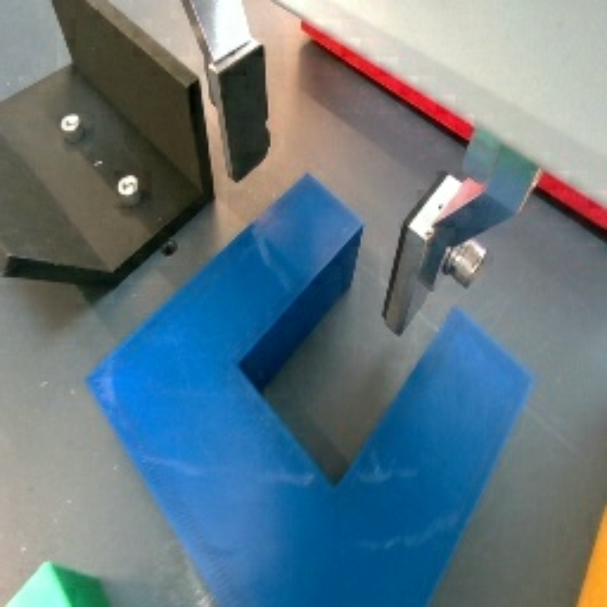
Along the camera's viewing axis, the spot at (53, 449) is 131 mm out.
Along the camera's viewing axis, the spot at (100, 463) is 129 mm out.
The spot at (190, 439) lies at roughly 104 mm from the camera.
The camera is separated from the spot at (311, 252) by 135 mm.
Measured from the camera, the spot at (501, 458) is 136 mm away.
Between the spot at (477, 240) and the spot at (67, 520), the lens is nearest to the spot at (67, 520).
